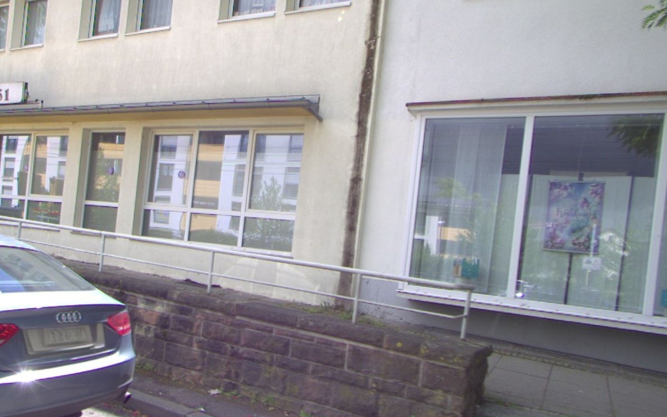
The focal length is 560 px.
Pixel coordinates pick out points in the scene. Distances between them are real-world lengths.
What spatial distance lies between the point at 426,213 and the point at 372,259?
3.21 feet

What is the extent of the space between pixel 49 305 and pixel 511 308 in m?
5.44

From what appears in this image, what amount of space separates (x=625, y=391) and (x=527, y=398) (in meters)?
1.39

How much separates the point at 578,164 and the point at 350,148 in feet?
19.1

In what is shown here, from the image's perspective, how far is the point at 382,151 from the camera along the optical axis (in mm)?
8397

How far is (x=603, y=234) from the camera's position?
723 centimetres

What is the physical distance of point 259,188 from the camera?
924 centimetres

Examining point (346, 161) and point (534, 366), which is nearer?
point (534, 366)

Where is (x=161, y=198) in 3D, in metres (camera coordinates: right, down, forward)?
(-3.17, -0.20, 10.00)

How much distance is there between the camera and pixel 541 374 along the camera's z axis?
5.98 metres

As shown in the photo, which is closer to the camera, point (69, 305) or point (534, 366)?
point (69, 305)

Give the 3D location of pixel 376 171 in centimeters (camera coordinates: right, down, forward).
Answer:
(60, -51, 840)

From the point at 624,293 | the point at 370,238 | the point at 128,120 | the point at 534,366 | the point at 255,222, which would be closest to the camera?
the point at 534,366

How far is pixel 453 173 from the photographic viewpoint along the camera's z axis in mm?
8008

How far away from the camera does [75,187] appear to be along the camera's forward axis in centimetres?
1062

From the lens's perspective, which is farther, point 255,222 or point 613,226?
point 255,222

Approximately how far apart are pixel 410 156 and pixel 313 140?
150 centimetres

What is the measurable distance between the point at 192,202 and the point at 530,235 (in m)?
5.45

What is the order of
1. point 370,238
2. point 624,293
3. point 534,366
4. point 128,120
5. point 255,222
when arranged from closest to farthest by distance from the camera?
point 534,366 → point 624,293 → point 370,238 → point 255,222 → point 128,120

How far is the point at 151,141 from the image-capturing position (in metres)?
10.2

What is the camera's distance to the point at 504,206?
775 cm

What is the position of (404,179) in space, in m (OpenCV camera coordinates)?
(0.98, -0.38, 8.22)

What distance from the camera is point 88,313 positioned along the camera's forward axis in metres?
3.39
